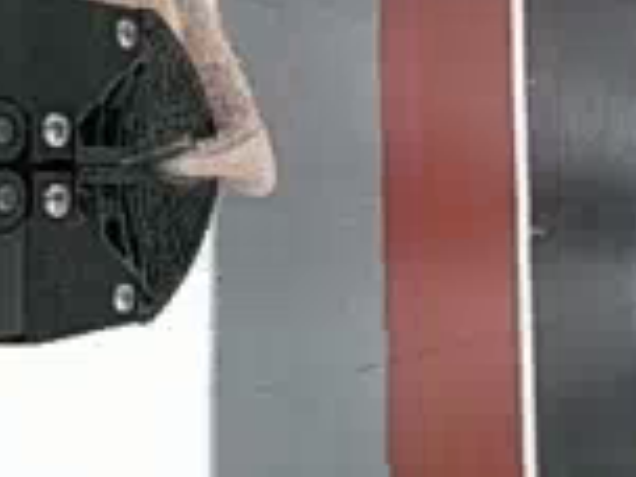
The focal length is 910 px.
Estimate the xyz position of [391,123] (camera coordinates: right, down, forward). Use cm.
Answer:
(19.1, -29.7, 235.5)

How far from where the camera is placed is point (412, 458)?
241.1cm

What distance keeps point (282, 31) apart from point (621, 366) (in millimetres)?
2622

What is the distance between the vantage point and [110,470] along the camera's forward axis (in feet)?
1.566

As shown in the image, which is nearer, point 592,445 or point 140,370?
point 140,370

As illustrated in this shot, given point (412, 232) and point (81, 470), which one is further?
point (412, 232)

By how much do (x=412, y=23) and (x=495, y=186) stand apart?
0.680 m

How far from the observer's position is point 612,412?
3785 millimetres

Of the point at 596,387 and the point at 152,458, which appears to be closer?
the point at 152,458

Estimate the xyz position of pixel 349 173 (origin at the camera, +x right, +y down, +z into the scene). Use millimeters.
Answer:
(78, -154, 2178)

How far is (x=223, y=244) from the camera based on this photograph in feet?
5.916

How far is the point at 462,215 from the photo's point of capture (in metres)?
2.687

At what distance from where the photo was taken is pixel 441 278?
2.562 m

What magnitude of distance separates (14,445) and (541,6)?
315.1 centimetres

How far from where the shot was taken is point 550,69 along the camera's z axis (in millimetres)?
3338

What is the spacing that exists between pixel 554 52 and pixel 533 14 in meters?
0.220

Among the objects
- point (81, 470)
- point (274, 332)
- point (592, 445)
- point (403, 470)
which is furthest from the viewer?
point (592, 445)

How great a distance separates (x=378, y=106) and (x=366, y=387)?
0.689 m

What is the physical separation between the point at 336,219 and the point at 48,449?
1.694 meters

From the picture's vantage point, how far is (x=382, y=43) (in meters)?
2.315

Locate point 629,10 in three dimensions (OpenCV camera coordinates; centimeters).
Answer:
(153.3, -113.2, 426.0)

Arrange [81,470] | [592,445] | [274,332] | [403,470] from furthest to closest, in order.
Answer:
[592,445] > [403,470] > [274,332] > [81,470]

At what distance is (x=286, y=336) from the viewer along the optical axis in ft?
6.420
